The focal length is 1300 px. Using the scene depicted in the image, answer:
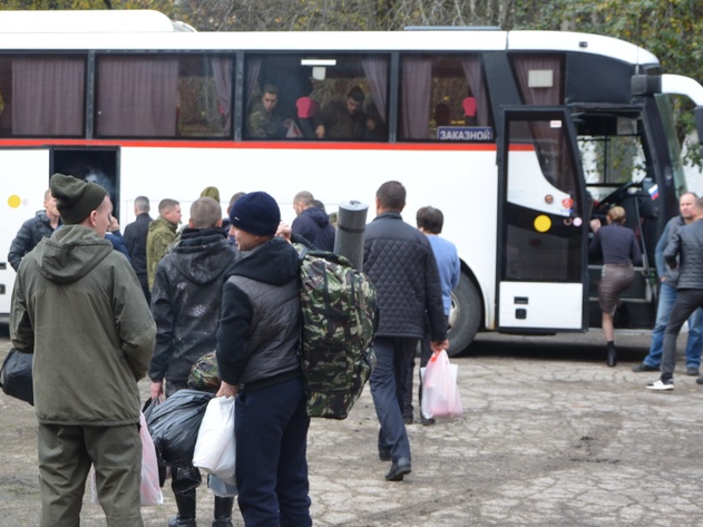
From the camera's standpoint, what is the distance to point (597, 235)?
551 inches

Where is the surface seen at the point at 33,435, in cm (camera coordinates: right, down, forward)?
(-229, 124, 924)

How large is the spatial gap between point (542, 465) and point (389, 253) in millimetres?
1726

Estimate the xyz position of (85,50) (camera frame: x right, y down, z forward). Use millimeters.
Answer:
(-3021, -2424, 14663)

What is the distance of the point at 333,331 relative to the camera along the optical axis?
5520mm

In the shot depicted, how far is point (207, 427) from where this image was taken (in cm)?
559

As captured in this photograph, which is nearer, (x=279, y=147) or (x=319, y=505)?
(x=319, y=505)

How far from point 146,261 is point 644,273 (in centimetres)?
529

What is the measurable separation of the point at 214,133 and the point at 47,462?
9.55 m

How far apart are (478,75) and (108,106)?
4120 millimetres

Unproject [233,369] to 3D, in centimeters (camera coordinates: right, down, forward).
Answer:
(-50, 45, 547)

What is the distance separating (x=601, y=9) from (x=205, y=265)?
1187cm

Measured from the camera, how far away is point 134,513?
208 inches

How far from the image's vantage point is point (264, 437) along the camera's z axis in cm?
552

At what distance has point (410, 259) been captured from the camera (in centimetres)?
862

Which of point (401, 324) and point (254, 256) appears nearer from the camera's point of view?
point (254, 256)

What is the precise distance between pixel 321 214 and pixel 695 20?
815 centimetres

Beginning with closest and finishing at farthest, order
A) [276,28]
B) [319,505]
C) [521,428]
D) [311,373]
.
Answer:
[311,373]
[319,505]
[521,428]
[276,28]

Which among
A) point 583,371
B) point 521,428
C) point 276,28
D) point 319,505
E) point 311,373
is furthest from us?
point 276,28

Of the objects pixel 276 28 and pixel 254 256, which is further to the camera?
pixel 276 28

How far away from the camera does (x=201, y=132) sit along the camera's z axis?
573 inches

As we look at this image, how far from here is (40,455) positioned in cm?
531

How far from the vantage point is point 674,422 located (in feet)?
34.4
